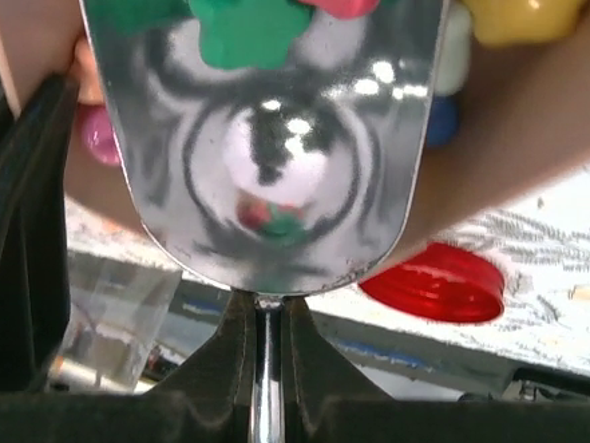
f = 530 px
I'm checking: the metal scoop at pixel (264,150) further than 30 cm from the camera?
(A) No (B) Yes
(A) No
